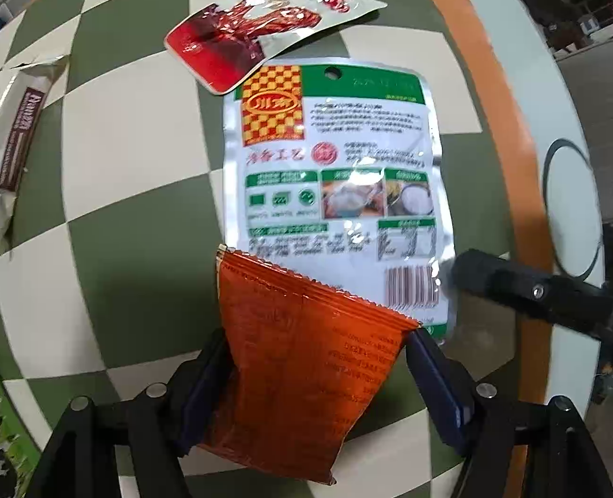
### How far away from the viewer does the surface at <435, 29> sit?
~11.3 cm

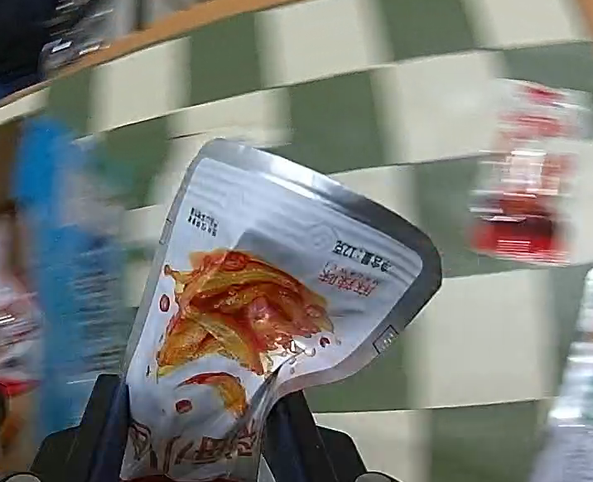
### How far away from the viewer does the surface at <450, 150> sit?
~29.9 cm

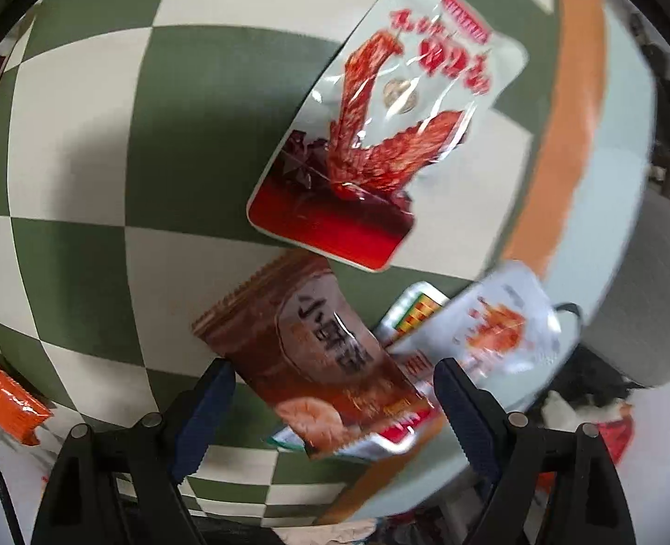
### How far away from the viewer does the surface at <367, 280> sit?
~11.5 cm

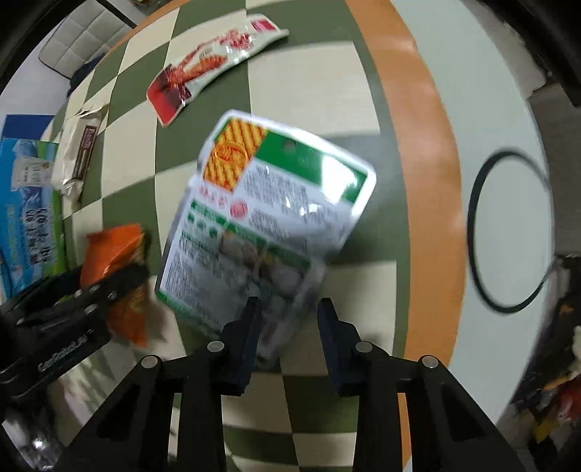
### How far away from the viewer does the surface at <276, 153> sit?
~12.8 cm

